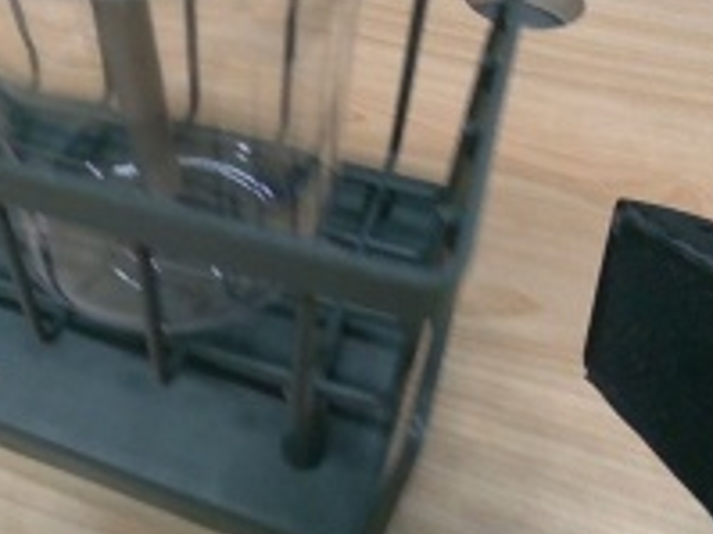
Relative to the camera, pixel <109, 435> sits at a depth of 6.9 inches.
The range from the camera to pixel <234, 363> is 7.0 inches.
The z-distance from the camera to pixel <16, 188> is 4.3 inches.
Looking at pixel <26, 363> and pixel <589, 141>, the one further back is pixel <589, 141>.
As the crow flies, pixel <16, 188> to pixel <234, 363> is 3.1 inches.
Pixel <360, 446> lies at a distance from pixel <589, 141> of about 6.2 inches.
Pixel <360, 446> appears at a camera distance of 7.0 inches.
